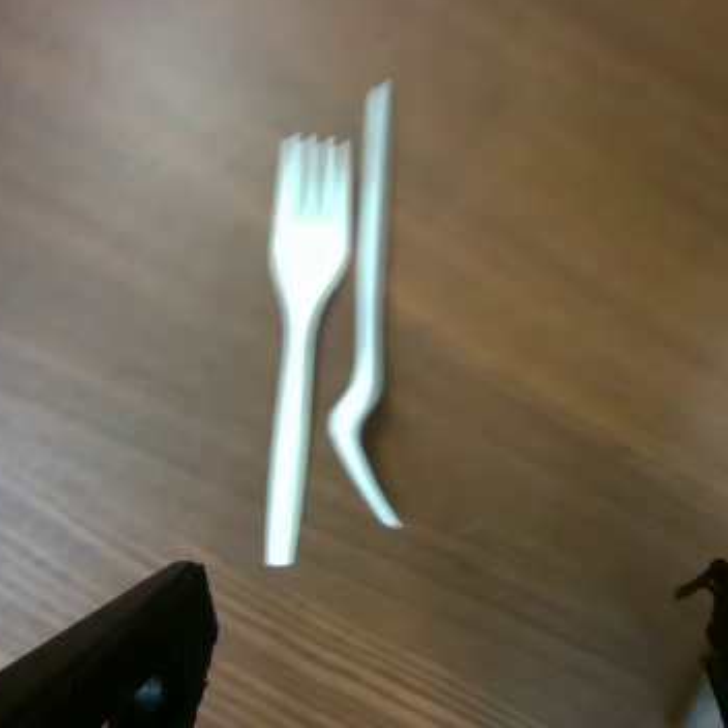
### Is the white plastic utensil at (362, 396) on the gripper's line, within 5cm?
no

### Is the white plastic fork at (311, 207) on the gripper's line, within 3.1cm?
no

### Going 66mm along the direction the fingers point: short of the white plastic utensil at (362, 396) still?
yes

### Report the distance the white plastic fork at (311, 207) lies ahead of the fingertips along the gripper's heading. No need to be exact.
Roughly 19cm.

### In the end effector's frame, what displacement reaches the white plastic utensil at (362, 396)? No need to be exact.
Left 4cm / down 6cm / forward 16cm.

